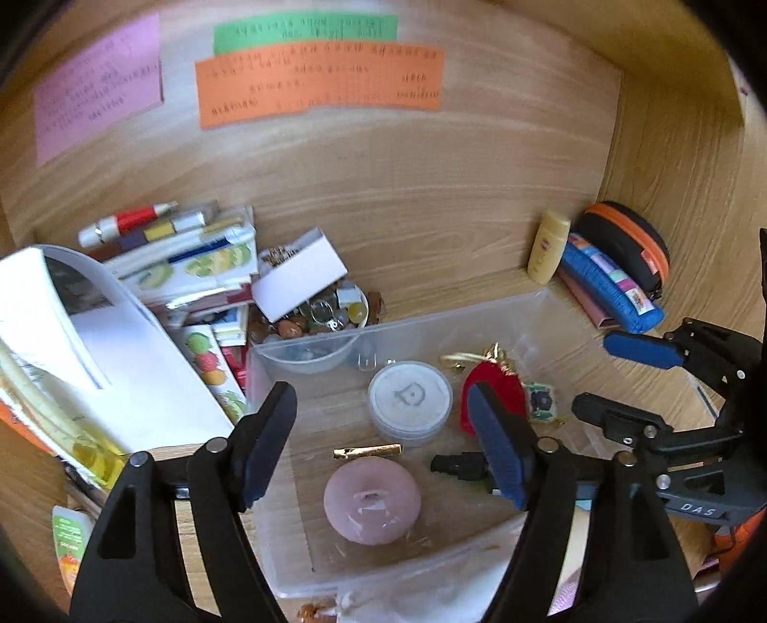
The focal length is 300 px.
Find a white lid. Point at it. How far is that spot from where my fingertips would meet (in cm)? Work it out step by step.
Where the fingertips would meet: pixel (383, 389), depth ≈ 13.1 cm
White lid: pixel (408, 397), depth ≈ 21.2 cm
Forward = object depth - fingertip depth = 21.2 - 13.1 = 8.1 cm
Right of the fingertips ≈ 1.9 cm
Down from the fingertips ≈ 2.8 cm
Distance = sqrt(forward^2 + right^2 + down^2) = sqrt(8.1^2 + 1.9^2 + 2.8^2) = 8.8 cm
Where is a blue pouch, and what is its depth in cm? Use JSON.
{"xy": [616, 293], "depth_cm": 27.3}
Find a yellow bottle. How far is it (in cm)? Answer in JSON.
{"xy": [550, 243], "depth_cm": 32.9}
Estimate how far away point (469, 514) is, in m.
0.170
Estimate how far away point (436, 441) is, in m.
0.216
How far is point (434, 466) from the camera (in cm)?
19.4
